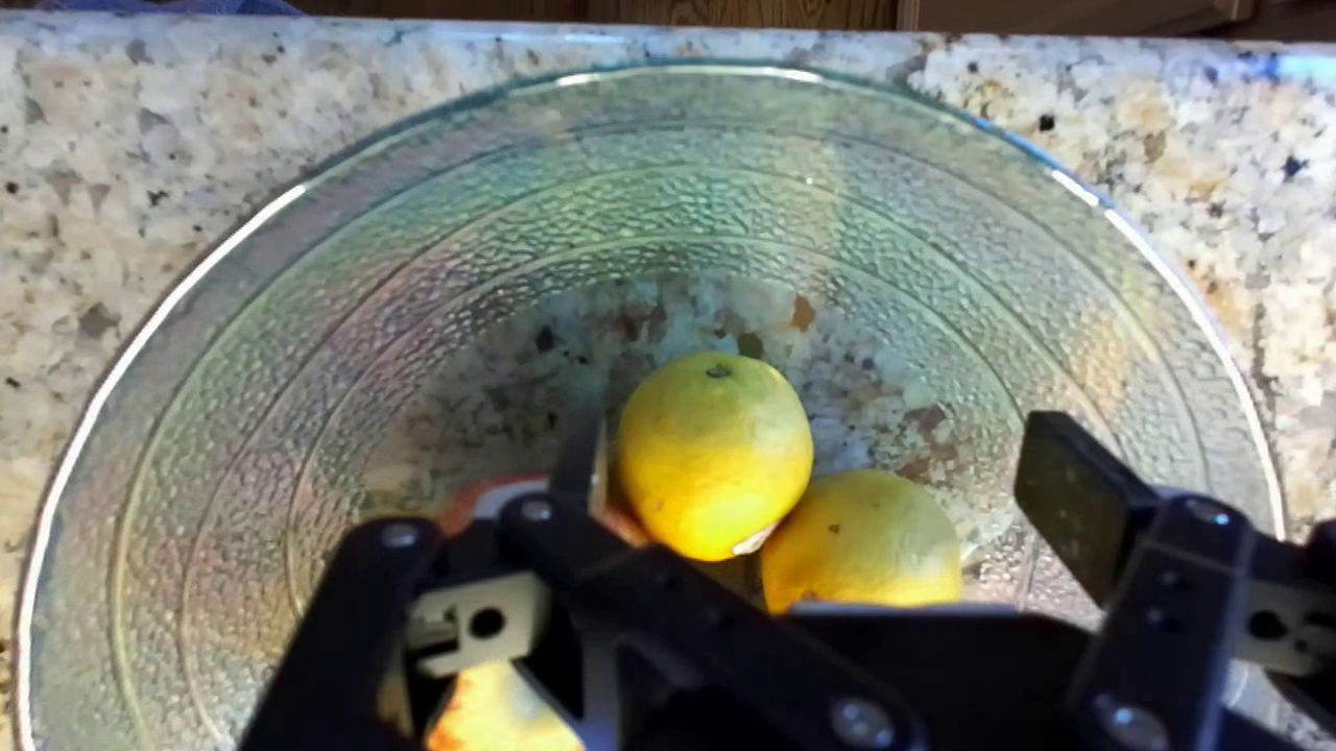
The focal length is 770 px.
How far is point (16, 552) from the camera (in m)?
0.256
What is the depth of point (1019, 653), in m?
0.089
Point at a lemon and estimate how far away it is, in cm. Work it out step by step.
Location: (712, 431)
Opposite edges: (714, 353), (714, 560)
Size in pixels = 560 - 353 = 207 px
True size ≈ 6.0 cm
Distance = focal length · true size / size in pixels = 770 · 6.0 / 207 = 22.3 cm
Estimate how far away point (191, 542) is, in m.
0.192
